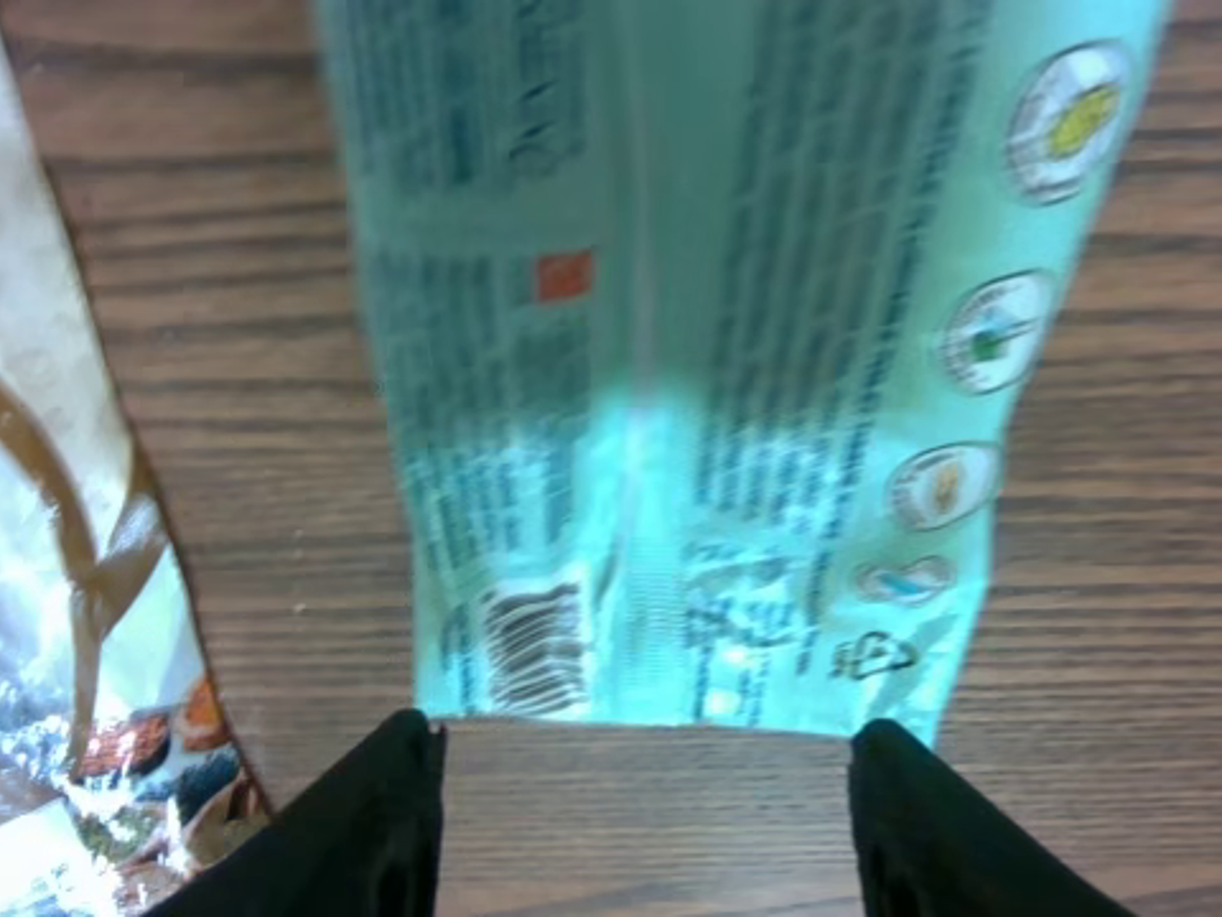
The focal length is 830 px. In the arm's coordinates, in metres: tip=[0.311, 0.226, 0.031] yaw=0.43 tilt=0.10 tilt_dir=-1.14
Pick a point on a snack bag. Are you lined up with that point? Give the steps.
Snack bag: pixel (57, 793)
Spot straight below the gripper: (665, 585)
Error right in the image: about -0.097 m
Error up in the image: about -0.034 m
Image right, in the arm's axes = (cos(yaw), sin(yaw)) = (cos(0.43), sin(0.43)) = (0.909, 0.417)
Image up, in the arm's axes = (-sin(yaw), cos(yaw)) = (-0.417, 0.909)
Move = error right * image right + error up * image up = -0.097 * (0.909, 0.417) + (-0.034) * (-0.417, 0.909) = (-0.074, -0.071) m
Goal = tip + move = (0.311, 0.226) + (-0.074, -0.071) = (0.237, 0.155) m
Distance to move = sqrt((-0.074)^2 + (-0.071)^2) = 0.103 m
Lined up (within 0.02 m)? 0.103 >= 0.02, so no
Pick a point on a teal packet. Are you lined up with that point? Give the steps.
Teal packet: pixel (726, 207)
Spot straight below the gripper: (665, 585)
Error right in the image: about 0.008 m
Error up in the image: about 0.055 m
Image right, in the arm's axes = (cos(yaw), sin(yaw)) = (cos(0.43), sin(0.43)) = (0.909, 0.417)
Image up, in the arm's axes = (-sin(yaw), cos(yaw)) = (-0.417, 0.909)
Move = error right * image right + error up * image up = 0.008 * (0.909, 0.417) + 0.055 * (-0.417, 0.909) = (-0.016, 0.053) m
Goal = tip + move = (0.311, 0.226) + (-0.016, 0.053) = (0.295, 0.279) m
Distance to move = sqrt((-0.016)^2 + 0.053^2) = 0.055 m
Lined up (within 0.02 m)? 0.055 >= 0.02, so no
